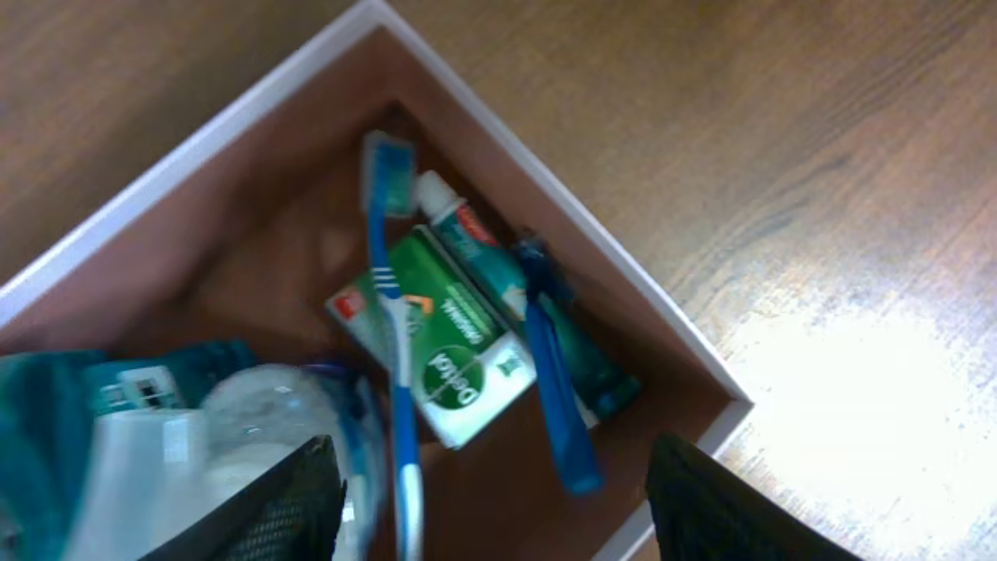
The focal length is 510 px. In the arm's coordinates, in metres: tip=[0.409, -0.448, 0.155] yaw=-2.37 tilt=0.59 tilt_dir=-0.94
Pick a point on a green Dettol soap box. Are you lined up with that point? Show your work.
Green Dettol soap box: at (472, 363)
Going straight down, the gripper lands at: (470, 396)
Error right in the image ≈ 0.001 m
Error up in the image ≈ 0.013 m
Image right, in the arm's axes = (cos(yaw), sin(yaw)) = (cos(-2.37), sin(-2.37)) = (-0.717, -0.697)
Image up, in the arm's axes = (-sin(yaw), cos(yaw)) = (0.697, -0.717)
Move = error right · image right + error up · image up = 0.001 · (-0.717, -0.697) + 0.013 · (0.697, -0.717) = (0.008, -0.010) m
Target = tip + move = (0.409, -0.448) + (0.008, -0.010) = (0.417, -0.458) m
Distance to move = √(0.008² + (-0.010)²) = 0.013 m
Lined up (within 0.02 m)? 0.013 < 0.02, so yes
